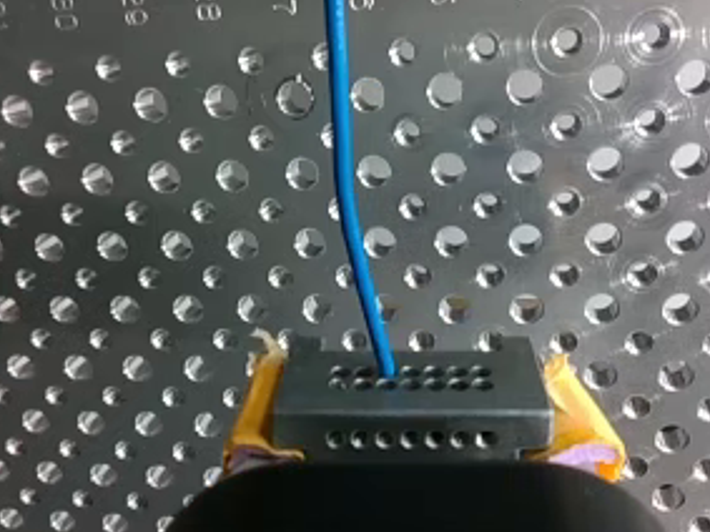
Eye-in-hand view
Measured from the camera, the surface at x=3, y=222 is twenty-three centimetres away.
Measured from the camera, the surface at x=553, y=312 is twenty-one centimetres away.
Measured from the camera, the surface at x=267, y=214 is twenty-one centimetres away.
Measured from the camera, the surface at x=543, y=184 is nineteen centimetres away.
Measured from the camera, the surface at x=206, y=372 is twenty-four centimetres away.
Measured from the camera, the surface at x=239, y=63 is twenty centimetres away.
